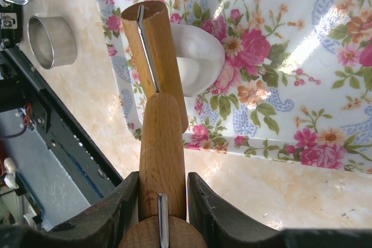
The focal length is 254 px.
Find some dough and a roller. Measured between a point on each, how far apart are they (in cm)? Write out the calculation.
Dough: at (200, 56), depth ≈ 19.3 cm
Roller: at (153, 58), depth ≈ 16.0 cm
Offset in the image plane ≈ 3.6 cm
Depth offset = 19.3 − 16.0 = 3.3 cm
Distance = √(offset in the image plane² + depth offset²) = √(3.6² + 3.3²) = 4.9 cm
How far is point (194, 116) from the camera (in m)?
0.25
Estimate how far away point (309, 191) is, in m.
0.20
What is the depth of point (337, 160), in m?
0.17
